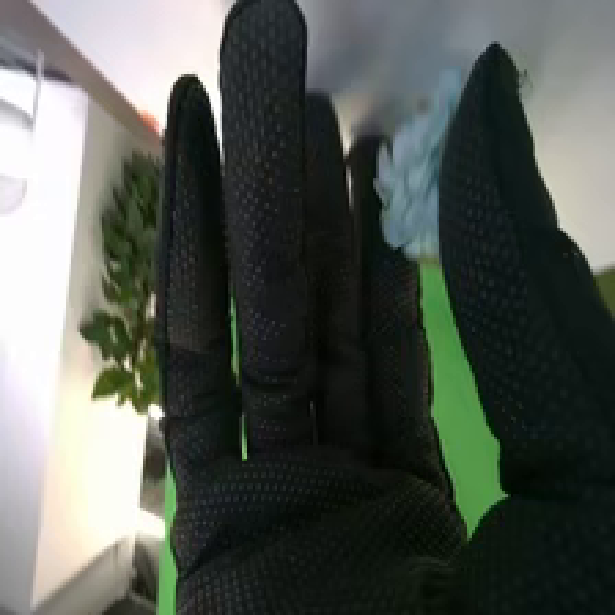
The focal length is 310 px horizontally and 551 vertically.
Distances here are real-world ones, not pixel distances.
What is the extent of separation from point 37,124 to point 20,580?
6.276 feet

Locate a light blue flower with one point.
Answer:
(415, 171)

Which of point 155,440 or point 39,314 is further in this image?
point 155,440

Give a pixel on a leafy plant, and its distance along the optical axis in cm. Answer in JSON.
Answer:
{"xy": [127, 281], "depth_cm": 262.4}

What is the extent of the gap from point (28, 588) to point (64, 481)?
44.7 centimetres

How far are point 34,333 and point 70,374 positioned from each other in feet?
0.967

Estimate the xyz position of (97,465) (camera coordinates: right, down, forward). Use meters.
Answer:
(-1.938, 0.818, 2.797)

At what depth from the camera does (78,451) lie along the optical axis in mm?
2598

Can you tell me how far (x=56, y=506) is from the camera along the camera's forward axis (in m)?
2.458

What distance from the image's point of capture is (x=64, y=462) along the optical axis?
2.485 m

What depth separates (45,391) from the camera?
7.746 feet

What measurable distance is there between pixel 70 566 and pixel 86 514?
243 millimetres

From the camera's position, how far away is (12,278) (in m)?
2.381

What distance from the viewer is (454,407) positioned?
3.472ft

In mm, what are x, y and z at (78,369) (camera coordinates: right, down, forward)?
(-1905, 294, 2522)

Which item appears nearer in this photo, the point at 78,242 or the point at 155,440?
the point at 78,242

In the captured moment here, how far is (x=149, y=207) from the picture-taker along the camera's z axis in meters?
2.627

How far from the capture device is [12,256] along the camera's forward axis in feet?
7.822
